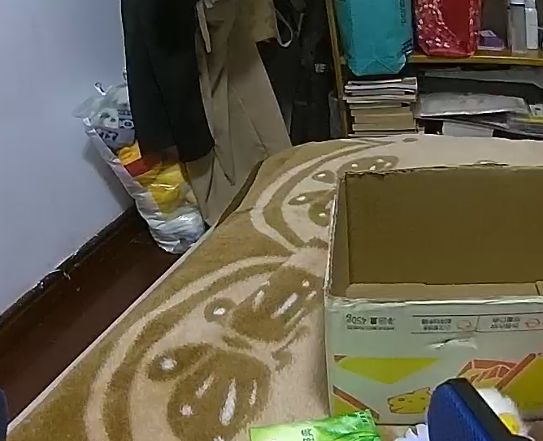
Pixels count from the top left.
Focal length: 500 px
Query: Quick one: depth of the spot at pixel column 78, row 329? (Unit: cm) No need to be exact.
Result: Around 115 cm.
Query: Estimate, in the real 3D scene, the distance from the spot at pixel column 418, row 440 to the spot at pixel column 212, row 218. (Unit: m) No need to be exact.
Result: Around 1.15 m.
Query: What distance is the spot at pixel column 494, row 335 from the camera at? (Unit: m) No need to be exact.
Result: Around 0.24 m.
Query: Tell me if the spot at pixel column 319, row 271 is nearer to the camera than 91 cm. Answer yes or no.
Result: Yes.
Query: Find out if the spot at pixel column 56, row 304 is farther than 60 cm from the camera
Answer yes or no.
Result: Yes.
